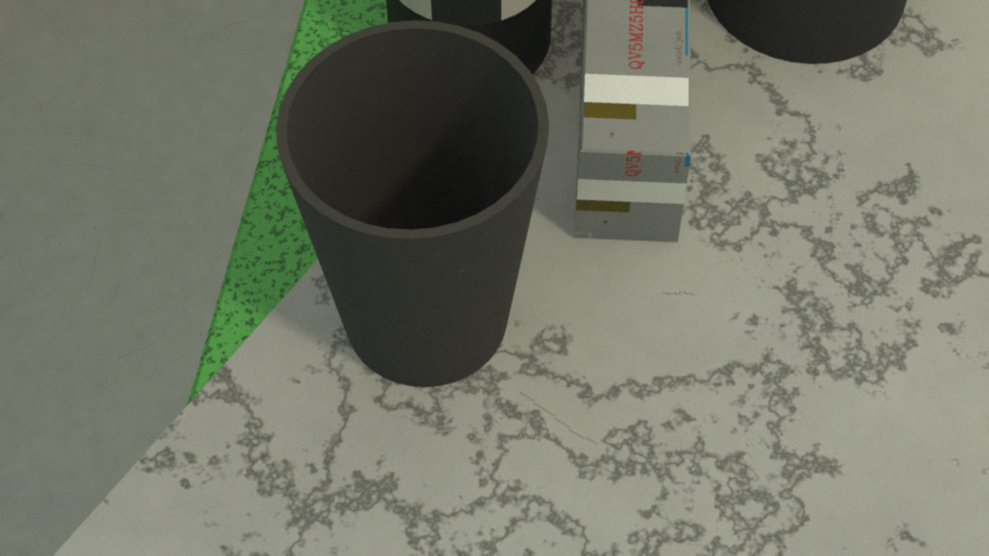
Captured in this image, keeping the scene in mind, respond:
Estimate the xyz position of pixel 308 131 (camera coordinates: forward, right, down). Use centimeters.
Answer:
(52.0, -5.5, -4.3)

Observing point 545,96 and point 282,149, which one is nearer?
point 282,149

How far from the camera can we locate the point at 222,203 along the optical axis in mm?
1395

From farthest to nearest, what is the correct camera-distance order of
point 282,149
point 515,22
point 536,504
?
point 515,22 > point 536,504 > point 282,149

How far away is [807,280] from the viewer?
0.59 metres

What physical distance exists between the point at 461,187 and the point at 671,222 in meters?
0.07

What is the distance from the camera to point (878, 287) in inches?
23.34

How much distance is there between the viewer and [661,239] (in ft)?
1.97

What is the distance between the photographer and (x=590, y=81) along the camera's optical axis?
57.6cm

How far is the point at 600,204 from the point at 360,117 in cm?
9.2

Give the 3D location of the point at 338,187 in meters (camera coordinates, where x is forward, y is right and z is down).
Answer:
(0.551, -0.049, -0.028)

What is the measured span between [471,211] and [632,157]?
55mm

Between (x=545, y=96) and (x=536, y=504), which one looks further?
(x=545, y=96)

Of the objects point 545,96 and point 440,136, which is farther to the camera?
point 545,96

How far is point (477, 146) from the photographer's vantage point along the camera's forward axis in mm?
549

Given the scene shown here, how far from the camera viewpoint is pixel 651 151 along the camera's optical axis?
56.0 centimetres

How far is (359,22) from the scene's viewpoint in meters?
0.66

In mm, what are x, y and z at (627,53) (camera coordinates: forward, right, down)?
(582, 44, -74)

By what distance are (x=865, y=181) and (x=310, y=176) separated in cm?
20.5

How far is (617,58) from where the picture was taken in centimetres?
58.1

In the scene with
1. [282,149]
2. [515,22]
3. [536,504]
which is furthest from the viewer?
[515,22]

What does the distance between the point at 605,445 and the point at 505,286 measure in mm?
65

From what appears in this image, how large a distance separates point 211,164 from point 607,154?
0.89 metres
